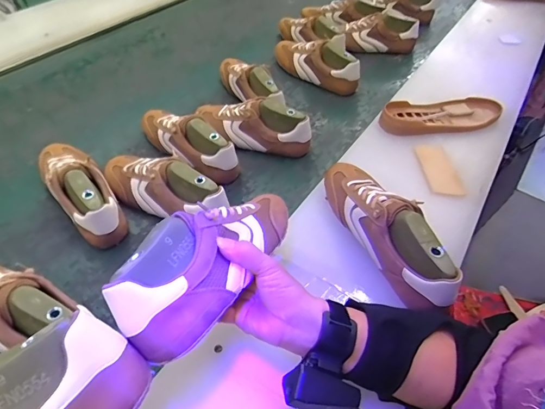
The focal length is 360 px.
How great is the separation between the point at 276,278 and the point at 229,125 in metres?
0.483

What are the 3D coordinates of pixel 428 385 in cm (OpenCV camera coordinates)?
(15.5, 18.0, 35.9)

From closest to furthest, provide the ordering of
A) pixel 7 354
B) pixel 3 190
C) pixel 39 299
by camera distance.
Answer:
pixel 7 354
pixel 39 299
pixel 3 190

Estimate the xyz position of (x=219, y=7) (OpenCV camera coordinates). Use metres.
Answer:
(-0.192, -0.713, 1.316)

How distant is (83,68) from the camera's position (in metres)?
0.980

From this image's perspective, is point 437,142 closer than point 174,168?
No

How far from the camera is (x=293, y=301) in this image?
0.346m

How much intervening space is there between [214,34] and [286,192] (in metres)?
0.743

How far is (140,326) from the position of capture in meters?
0.287

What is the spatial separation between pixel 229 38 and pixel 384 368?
1.076 m

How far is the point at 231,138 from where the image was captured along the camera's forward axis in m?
0.767

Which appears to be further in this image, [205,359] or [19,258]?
[19,258]

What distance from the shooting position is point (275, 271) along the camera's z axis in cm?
35.2

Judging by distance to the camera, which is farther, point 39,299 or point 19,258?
point 19,258

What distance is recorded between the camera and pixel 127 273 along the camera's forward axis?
295 millimetres

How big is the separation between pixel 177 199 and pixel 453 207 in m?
0.456

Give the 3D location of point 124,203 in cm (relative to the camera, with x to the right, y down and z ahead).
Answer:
(-26.3, -0.2, 64.5)

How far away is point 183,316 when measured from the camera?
30.0 cm

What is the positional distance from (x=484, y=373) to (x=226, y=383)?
256 millimetres

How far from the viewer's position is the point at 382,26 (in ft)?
3.412

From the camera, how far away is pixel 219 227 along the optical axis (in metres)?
0.366

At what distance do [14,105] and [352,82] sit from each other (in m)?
0.800

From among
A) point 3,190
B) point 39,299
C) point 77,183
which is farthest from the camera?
point 3,190
